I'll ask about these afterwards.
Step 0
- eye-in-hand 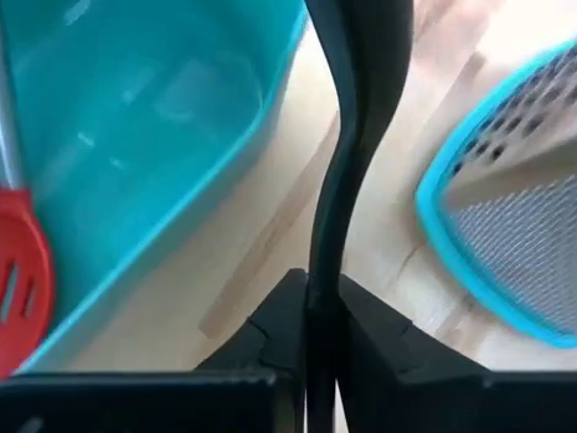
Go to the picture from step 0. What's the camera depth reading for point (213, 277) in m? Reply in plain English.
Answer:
Point (213, 277) sits about 0.227 m away.
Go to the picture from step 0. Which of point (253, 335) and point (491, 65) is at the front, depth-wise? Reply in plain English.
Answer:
Point (253, 335) is nearer.
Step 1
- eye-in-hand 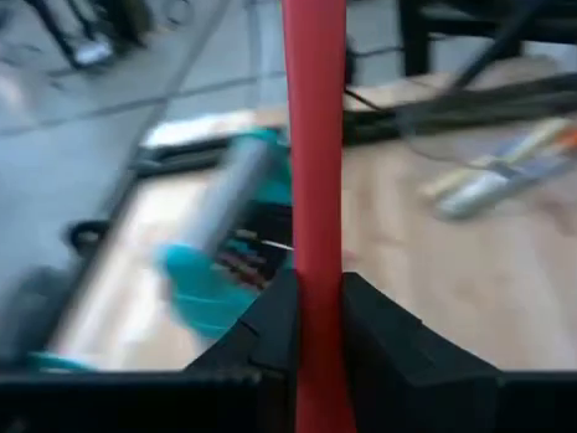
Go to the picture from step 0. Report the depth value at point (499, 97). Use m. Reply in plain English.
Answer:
0.218 m or so.
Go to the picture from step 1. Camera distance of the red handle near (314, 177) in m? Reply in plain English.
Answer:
Maybe 0.095 m.
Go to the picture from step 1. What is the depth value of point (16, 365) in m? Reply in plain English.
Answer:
Somewhere near 0.356 m.
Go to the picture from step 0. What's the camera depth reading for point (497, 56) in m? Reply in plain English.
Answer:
It's roughly 0.241 m from the lens.
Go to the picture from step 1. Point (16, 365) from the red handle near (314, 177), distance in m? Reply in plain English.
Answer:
Roughly 0.391 m in a straight line.
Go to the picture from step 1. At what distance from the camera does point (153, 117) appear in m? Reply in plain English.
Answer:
2.815 m or so.
